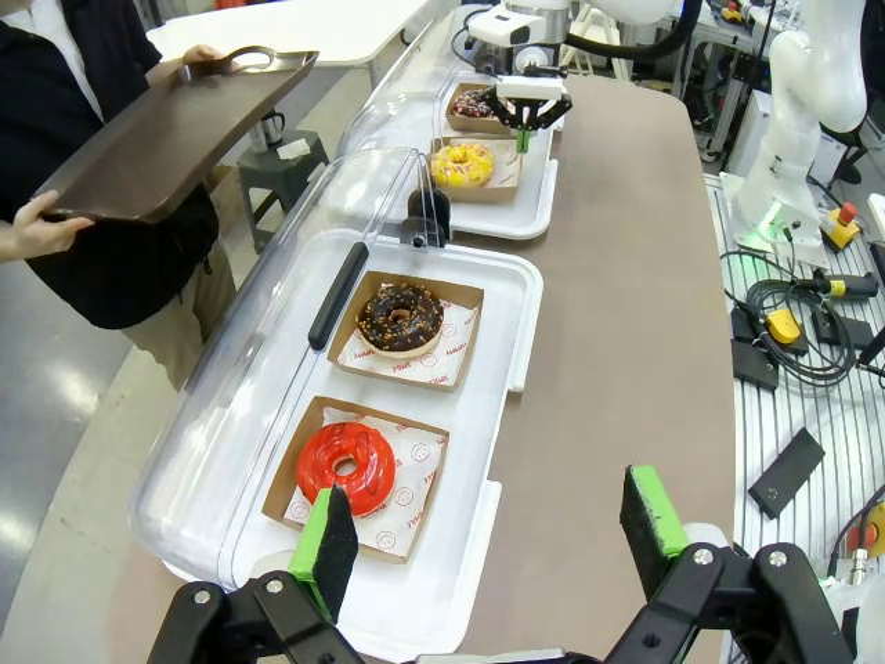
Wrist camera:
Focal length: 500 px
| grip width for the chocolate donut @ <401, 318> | 3.5in |
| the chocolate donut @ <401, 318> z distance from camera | 21.1in |
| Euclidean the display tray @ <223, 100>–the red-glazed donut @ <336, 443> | 17.0in |
